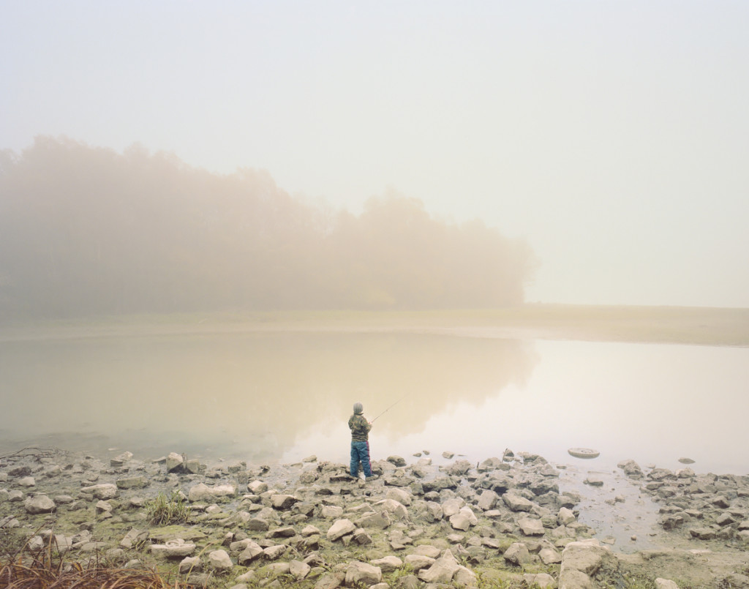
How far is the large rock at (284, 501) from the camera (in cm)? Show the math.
Edge pixels: (270, 500), (298, 500)
True span ≈ 35.4 cm
Span in the image = 298 - 270 = 28 px
Focal length ≈ 460 px
Distance from the camera = focal length * true span / span in the image = 460 * 35.4 / 28 = 581.6 cm
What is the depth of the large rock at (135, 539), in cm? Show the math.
Edge pixels: (143, 530), (124, 548)
True span ≈ 28.2 cm
Span in the image = sqrt((143 - 124)^2 + (548 - 530)^2) = 26 px
Distance from the camera = focal length * true span / span in the image = 460 * 28.2 / 26 = 498.9 cm
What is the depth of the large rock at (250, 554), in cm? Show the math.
Edge pixels: (257, 543), (238, 564)
True span ≈ 27.4 cm
Span in the image = sqrt((257 - 238)^2 + (564 - 543)^2) = 28 px
Distance from the camera = focal length * true span / span in the image = 460 * 27.4 / 28 = 450.1 cm
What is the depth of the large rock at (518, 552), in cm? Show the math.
Edge pixels: (503, 556), (530, 556)
True span ≈ 27.3 cm
Span in the image = 530 - 503 = 27 px
Distance from the camera = focal length * true span / span in the image = 460 * 27.3 / 27 = 465.1 cm
